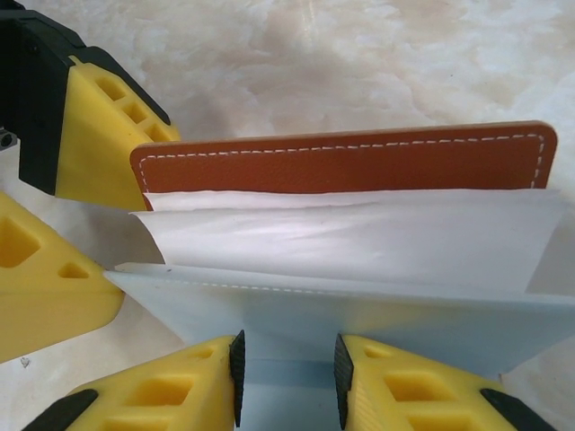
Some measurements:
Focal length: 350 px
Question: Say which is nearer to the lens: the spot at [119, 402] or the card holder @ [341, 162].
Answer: spot at [119, 402]

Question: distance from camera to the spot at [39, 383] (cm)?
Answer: 13.7

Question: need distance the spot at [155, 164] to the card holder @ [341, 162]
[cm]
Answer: 5.0

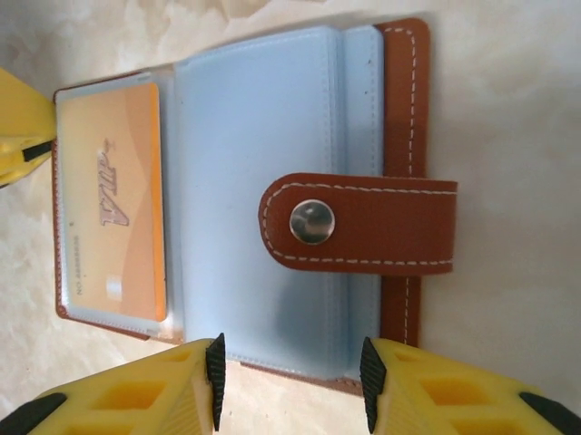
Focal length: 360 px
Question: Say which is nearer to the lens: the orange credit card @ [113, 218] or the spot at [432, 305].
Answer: spot at [432, 305]

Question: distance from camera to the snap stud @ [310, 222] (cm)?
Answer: 8.0

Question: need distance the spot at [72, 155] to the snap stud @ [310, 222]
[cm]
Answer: 11.9

